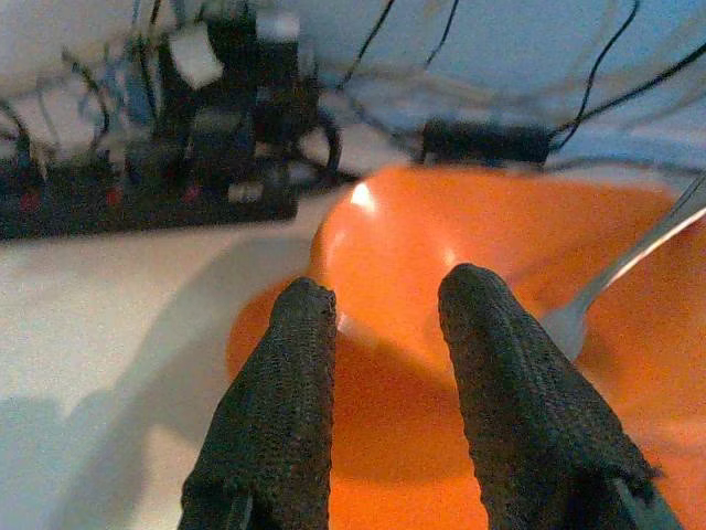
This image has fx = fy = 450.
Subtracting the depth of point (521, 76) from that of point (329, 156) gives -3 in.
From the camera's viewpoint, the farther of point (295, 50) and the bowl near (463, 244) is point (295, 50).
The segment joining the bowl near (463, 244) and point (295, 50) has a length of 13 in.
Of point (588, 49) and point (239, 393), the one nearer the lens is point (239, 393).
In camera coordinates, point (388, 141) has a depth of 20 in.
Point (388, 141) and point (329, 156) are 5 in apart.
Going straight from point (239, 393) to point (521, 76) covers 19 in.
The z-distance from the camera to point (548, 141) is 18 in.
